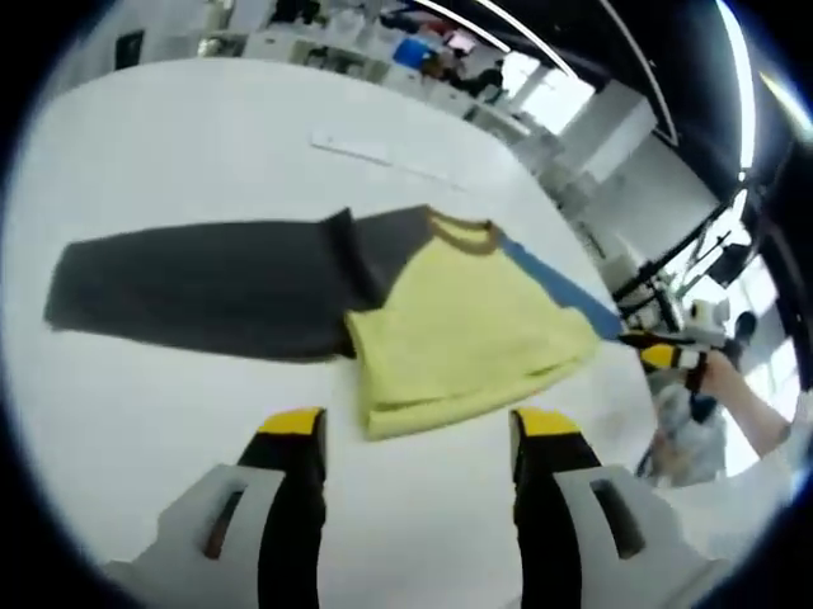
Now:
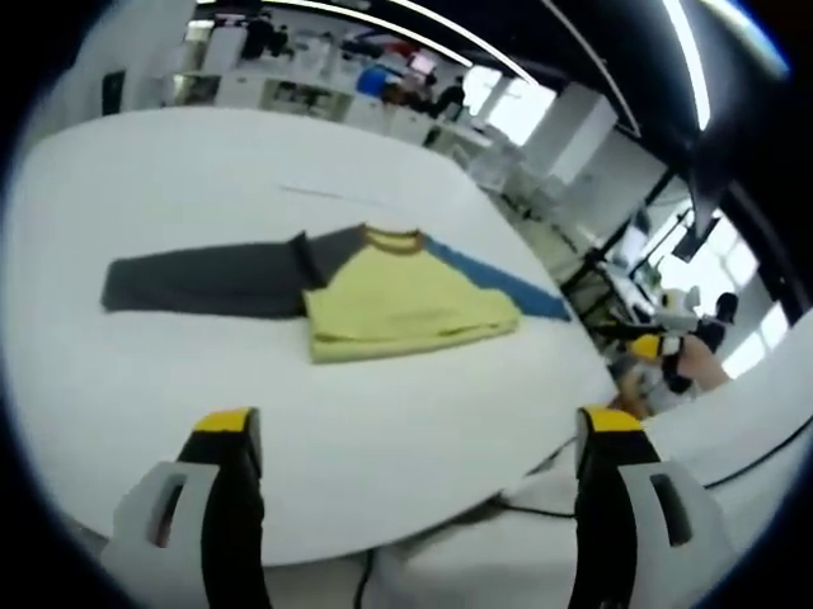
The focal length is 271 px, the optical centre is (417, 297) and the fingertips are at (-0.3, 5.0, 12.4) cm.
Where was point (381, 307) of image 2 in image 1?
[461, 339]
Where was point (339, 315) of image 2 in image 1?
[406, 357]
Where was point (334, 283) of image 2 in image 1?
[393, 299]
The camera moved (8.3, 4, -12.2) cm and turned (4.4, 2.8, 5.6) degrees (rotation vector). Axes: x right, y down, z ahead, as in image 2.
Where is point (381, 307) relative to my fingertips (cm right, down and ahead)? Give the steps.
Same point in image 1: (461, 339)
Lens distortion: small
Corrected for the turn = (461, 339) rotated by (-4.4, -2.8, -5.6) degrees = (453, 356)
Disparity in x = 453 - 381 = 72 px
Pixels from centre = 453 - 417 = 36 px
Depth = (focal length × move right - pixels from centre × move ahead) / disparity = (271 × 8.3 - 36 × (-12.2)) / 72 = (2249.3 - (-439.2)) / 72 = 2688.5 / 72 = 37.3 cm
Right of the camera = (x - centre x) × depth / focal length = (381 - 417) × 37.3 / 271 = -5.0 cm
Down from the camera = (y - centre y) × depth / focal length = (307 - 297) × 37.3 / 271 = 1.4 cm
From the fingertips = (right, down, depth) - fingertips = (-5.0, 1.4, 37.3) - (-0.3, 5.0, 12.4) = (-4.7, -3.6, 24.9) cm
Would closing now pinch that exact spot? no
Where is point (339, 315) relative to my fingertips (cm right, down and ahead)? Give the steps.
Same point in image 1: (406, 357)
Lens distortion: small
Corrected for the turn = (406, 357) rotated by (-4.4, -2.8, -5.6) degrees = (399, 381)
Disparity in y = 381 - 315 = 66 px
Pixels from centre = 381 - 297 = 84 px
Depth = (focal length × move down - pixels from centre × move ahead) / disparity = (271 × 4 - 84 × (-12.2)) / 66 = (1084 - (-1024.8)) / 66 = 2108.8 / 66 = 32.0 cm
Right of the camera ≈ -9.5 cm
Down from the camera ≈ 2.1 cm
From the fingertips = (right, down, depth) - fingertips = (-9.5, 2.1, 32.0) - (-0.3, 5.0, 12.4) = (-9.2, -2.9, 19.6) cm
Would closing now pinch that exact spot? no
